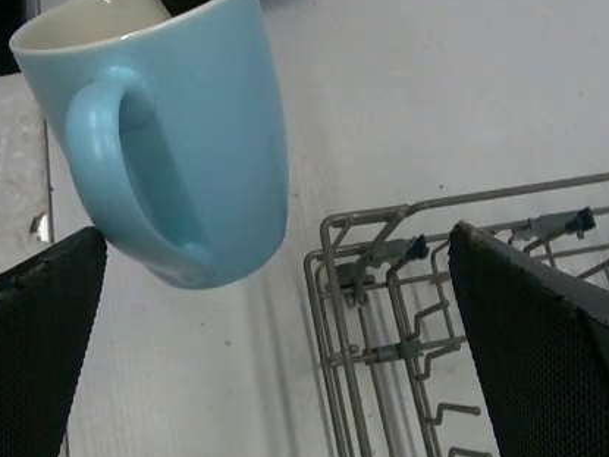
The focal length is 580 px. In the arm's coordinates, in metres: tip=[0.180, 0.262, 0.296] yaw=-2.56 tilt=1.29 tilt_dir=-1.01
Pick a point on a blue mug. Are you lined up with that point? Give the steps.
Blue mug: pixel (162, 103)
Going straight down, the gripper lands at: (259, 343)
Gap right in the picture ≈ -0.032 m
Gap up in the picture ≈ 0.033 m
Picture right, in the arm's axes = (cos(yaw), sin(yaw)) = (cos(-2.56), sin(-2.56)) = (-0.836, -0.549)
Picture up, in the arm's axes = (-sin(yaw), cos(yaw)) = (0.549, -0.836)
Move = gap right · picture right + gap up · picture up = -0.032 · (-0.836, -0.549) + 0.033 · (0.549, -0.836) = (0.045, -0.010) m
Target = tip + move = (0.180, 0.262) + (0.045, -0.010) = (0.225, 0.252) m
Length of the move = √(0.045² + (-0.010)²) = 0.046 m
Lined up (within 0.02 m)? 0.046 ≥ 0.02, so no
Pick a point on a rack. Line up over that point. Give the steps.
Rack: pixel (394, 351)
Going straight down, the gripper lands at: (259, 343)
Gap right in the picture ≈ 0.091 m
Gap up in the picture ≈ -0.007 m
Picture right, in the arm's axes = (cos(yaw), sin(yaw)) = (cos(-2.56), sin(-2.56)) = (-0.836, -0.549)
Picture up, in the arm's axes = (-sin(yaw), cos(yaw)) = (0.549, -0.836)
Move = gap right · picture right + gap up · picture up = 0.091 · (-0.836, -0.549) + (-0.007) · (0.549, -0.836) = (-0.080, -0.044) m
Target = tip + move = (0.180, 0.262) + (-0.080, -0.044) = (0.100, 0.218) m
Length of the move = √((-0.080)² + (-0.044)²) = 0.091 m
Already lined up (within 0.02 m)? 0.091 ≥ 0.02, so no
